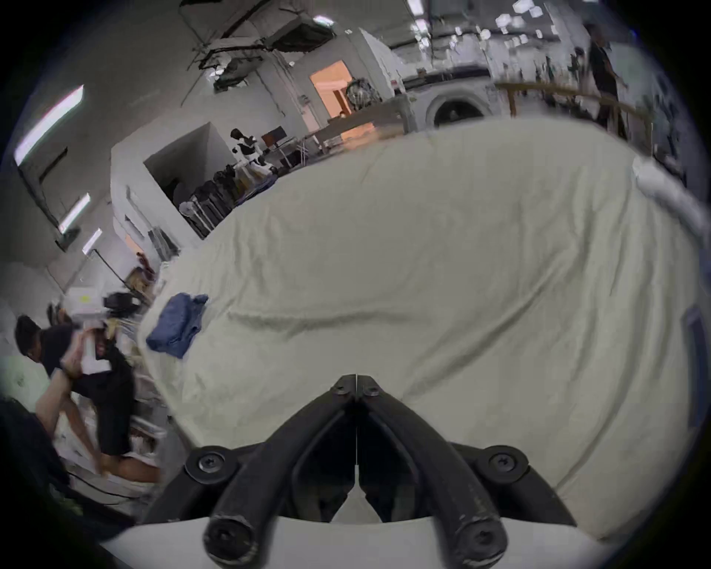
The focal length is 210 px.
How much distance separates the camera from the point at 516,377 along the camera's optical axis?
134mm

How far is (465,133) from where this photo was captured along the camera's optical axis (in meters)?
0.517

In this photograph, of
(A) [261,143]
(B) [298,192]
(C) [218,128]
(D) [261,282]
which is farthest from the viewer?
(A) [261,143]

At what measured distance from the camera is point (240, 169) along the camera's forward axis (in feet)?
13.587

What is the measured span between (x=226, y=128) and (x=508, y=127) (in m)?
5.742

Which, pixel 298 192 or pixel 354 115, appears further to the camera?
pixel 354 115

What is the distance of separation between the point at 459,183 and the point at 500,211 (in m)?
0.117

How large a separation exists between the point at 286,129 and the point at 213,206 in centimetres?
314.9

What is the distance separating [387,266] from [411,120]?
57.13 inches

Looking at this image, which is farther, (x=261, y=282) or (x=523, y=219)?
(x=261, y=282)

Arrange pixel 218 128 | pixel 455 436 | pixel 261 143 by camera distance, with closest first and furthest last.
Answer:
1. pixel 455 436
2. pixel 218 128
3. pixel 261 143

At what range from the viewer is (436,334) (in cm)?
19.3

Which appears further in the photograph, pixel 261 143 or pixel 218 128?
pixel 261 143

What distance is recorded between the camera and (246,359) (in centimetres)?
26.6

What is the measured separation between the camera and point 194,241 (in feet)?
11.017

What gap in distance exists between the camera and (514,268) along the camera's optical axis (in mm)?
193

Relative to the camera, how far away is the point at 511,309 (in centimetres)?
17.0

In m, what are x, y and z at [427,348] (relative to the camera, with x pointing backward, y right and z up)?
(-0.188, 0.069, -0.061)

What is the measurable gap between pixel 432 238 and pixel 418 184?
0.577ft

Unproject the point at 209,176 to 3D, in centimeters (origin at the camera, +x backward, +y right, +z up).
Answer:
(-438.0, -399.6, 296.0)

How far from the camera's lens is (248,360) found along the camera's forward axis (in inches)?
10.36

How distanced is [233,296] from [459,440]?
44.1 cm

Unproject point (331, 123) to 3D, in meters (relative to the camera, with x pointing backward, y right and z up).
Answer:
(-1.321, -0.188, 1.258)
